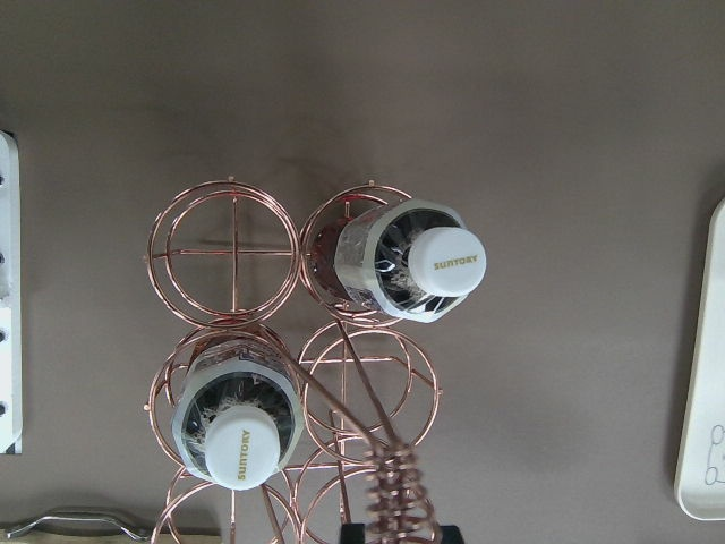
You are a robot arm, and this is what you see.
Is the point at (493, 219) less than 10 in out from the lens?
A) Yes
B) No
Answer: B)
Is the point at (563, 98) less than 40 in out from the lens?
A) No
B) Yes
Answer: B)
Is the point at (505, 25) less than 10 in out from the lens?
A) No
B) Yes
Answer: A)
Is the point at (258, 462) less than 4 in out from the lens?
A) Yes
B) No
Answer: B)
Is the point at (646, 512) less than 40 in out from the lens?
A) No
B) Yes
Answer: B)
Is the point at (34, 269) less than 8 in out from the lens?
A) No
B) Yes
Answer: A)
